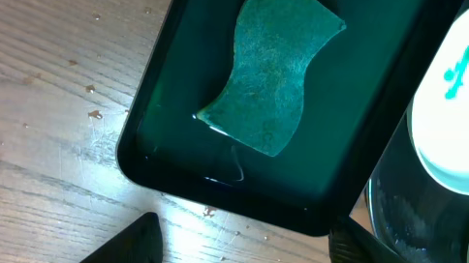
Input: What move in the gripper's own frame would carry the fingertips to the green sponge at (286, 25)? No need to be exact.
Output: right 3 centimeters, then up 3 centimeters, then forward 16 centimeters
